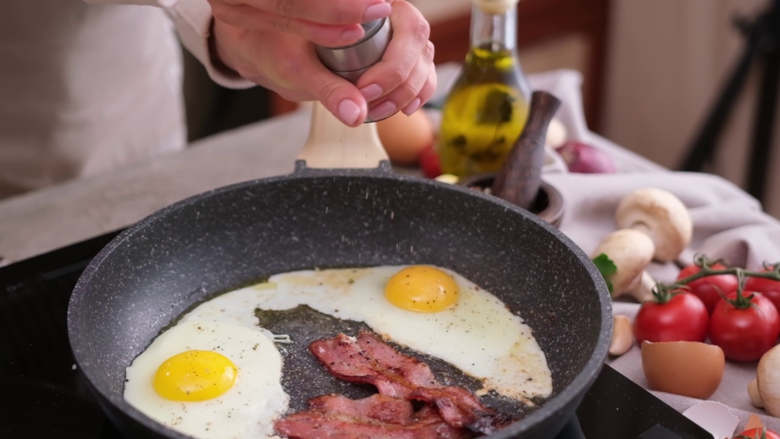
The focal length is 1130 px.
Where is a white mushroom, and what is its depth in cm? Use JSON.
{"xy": [629, 263], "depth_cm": 68.9}
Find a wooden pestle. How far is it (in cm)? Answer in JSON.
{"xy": [526, 155], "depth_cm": 70.5}
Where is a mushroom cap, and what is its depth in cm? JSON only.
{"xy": [657, 220], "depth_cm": 72.5}
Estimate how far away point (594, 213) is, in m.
0.779
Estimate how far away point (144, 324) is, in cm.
66.1
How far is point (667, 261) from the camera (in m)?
0.742
